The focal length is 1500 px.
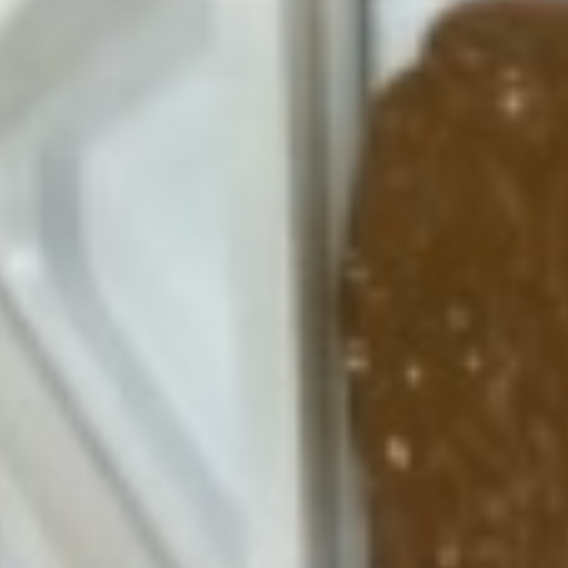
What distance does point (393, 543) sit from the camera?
0.430 feet

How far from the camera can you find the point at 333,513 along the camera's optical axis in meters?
0.14

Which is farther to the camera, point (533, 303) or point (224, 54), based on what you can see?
point (224, 54)

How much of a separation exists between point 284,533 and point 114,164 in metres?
0.05

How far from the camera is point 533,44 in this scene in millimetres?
97

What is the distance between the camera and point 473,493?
0.381ft

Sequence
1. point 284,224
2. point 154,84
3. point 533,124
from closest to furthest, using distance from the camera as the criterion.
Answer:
point 533,124, point 284,224, point 154,84

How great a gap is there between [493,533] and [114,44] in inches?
2.52

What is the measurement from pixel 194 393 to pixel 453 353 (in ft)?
0.19

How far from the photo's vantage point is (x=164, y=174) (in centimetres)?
16.1

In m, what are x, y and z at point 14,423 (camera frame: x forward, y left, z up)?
(0.170, 0.029, -0.016)

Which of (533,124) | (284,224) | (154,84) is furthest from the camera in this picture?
(154,84)

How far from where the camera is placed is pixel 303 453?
0.14m

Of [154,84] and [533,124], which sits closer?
[533,124]

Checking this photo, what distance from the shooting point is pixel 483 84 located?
0.10 metres

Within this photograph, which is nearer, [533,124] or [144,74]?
[533,124]

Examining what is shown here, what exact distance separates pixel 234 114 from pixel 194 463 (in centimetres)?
5.0

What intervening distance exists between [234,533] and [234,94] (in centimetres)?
5.3

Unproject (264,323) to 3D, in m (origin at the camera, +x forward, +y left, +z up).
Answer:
(0.134, 0.002, -0.004)

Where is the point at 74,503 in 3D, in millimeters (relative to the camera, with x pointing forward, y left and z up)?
(165, 22, -24)

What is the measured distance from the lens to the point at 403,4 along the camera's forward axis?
0.397ft

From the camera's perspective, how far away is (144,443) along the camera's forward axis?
170 mm

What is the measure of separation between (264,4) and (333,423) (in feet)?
0.12
